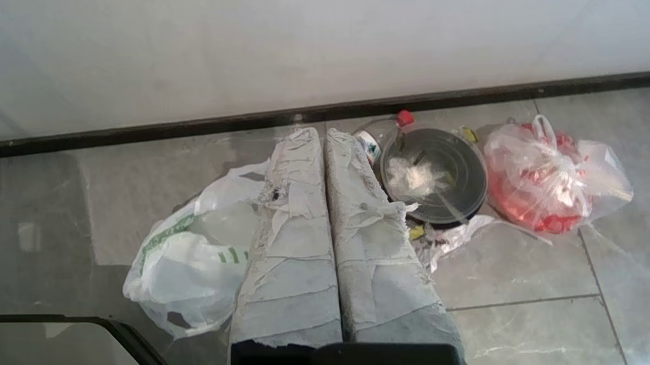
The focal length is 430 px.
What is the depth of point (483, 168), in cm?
69.2
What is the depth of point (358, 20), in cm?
57.5
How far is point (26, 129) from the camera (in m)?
0.753
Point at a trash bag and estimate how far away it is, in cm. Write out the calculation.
Position in the image: (561, 186)
Edge pixels: (489, 198), (608, 146)
Apparent size = √((608 - 489)² + (198 - 146)²) = 130 px
Real size ≈ 20.7 cm
Depth = focal length × real size / apparent size = 430 × 20.7 / 130 = 68.5 cm
